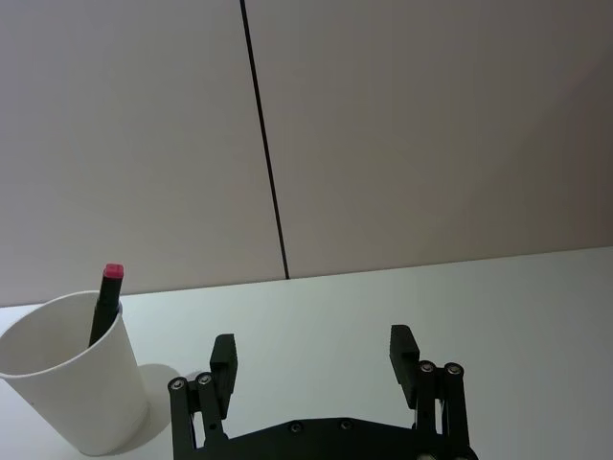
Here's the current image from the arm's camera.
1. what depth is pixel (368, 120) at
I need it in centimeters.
39.4 centimeters
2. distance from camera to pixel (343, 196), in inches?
17.2 inches
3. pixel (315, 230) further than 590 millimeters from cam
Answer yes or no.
no
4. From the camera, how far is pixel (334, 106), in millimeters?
387 millimeters
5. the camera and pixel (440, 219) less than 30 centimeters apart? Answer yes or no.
no
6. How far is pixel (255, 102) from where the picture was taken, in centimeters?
38.3 centimeters
